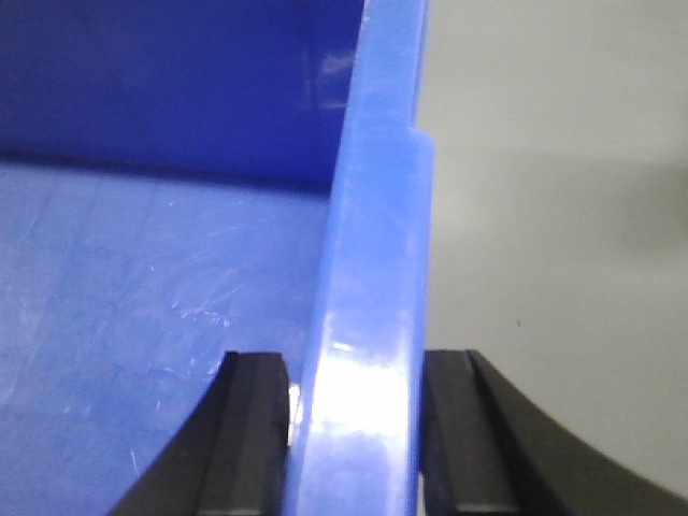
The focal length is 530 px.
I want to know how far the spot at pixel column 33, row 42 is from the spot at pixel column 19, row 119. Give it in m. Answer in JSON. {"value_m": 0.072}
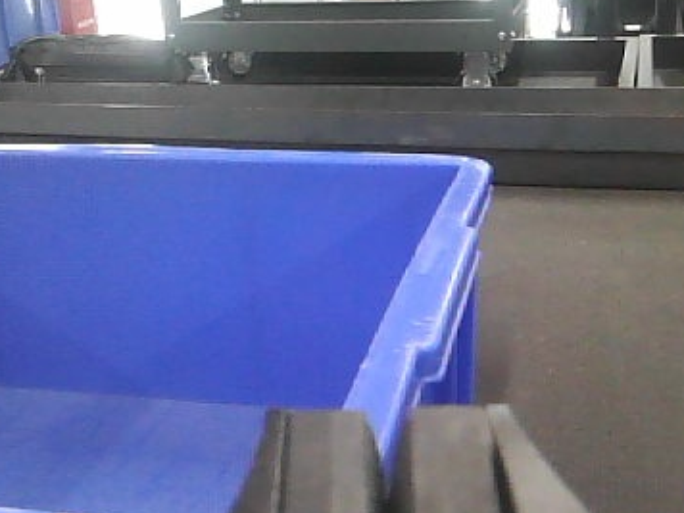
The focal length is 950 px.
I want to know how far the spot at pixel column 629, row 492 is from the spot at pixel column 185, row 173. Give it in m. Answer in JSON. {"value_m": 0.314}
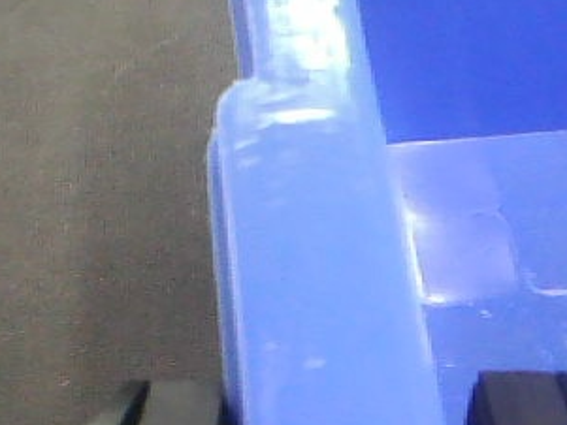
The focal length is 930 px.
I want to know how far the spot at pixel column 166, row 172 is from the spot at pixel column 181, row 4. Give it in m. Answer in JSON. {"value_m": 0.169}
